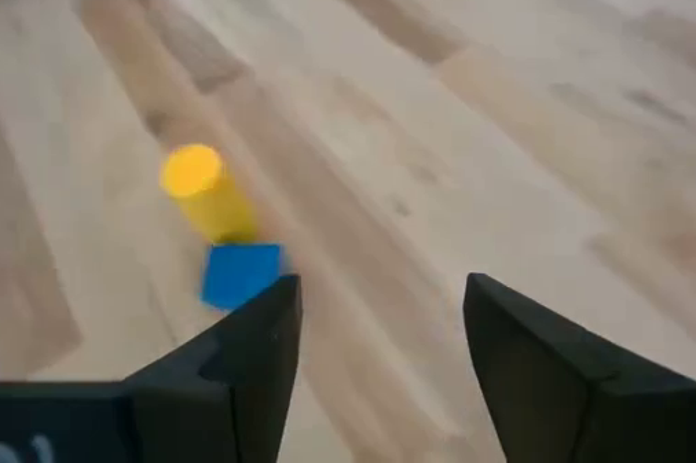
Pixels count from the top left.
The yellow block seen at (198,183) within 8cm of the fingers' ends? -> No
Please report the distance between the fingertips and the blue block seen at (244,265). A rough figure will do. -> The fingertips are 13cm from the blue block seen at (244,265).
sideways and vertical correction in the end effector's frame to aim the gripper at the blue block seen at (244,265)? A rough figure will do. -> The alignment correction needed for the blue block seen at (244,265) in the end effector's frame is 6cm left and 5cm down.
